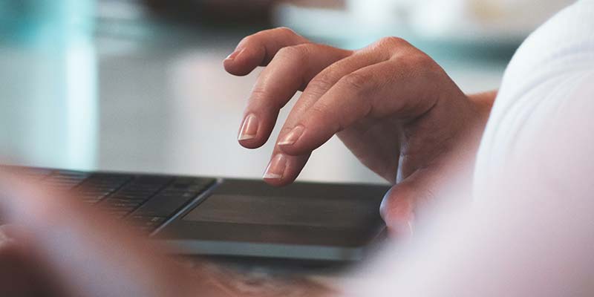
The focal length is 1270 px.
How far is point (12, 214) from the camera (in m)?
0.479
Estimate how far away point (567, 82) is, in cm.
48.7
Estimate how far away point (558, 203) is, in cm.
47.1
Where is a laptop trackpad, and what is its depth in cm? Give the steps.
Position in the image: (278, 211)
Endpoints: (188, 213), (369, 214)
Size in pixels = √((369 − 188)² + (214 − 213)²) = 181 px
Real size ≈ 9.5 cm
Distance = focal length × real size ÷ size in pixels = 1270 × 9.5 ÷ 181 = 66.7 cm
